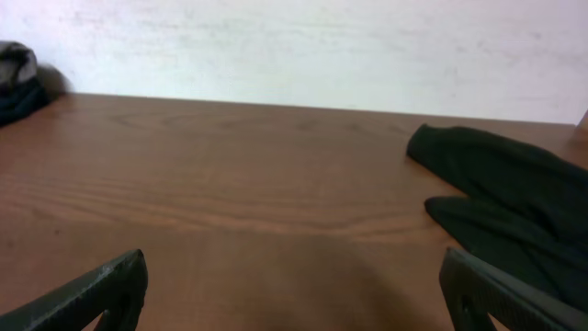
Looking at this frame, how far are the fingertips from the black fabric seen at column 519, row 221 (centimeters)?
35.4 cm.
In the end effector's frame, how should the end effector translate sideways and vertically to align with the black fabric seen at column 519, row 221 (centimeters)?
Right: 25.7 cm, down: 12.6 cm.
